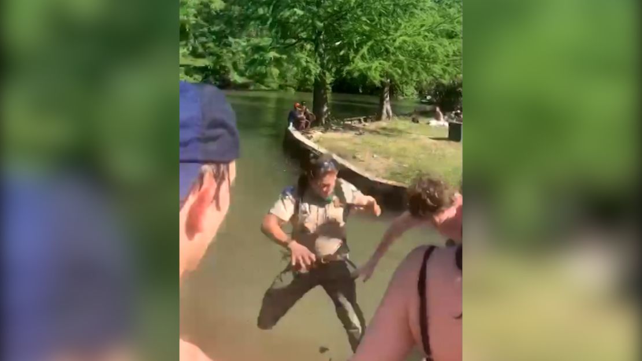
distance camera to the park ranger standing in water at pixel (315, 245)	416 centimeters.
depth of the ranger's dark pants at pixel (305, 283)	415 centimeters.
the point at (195, 125) → the park ranger standing in water at pixel (315, 245) length	106 centimeters.
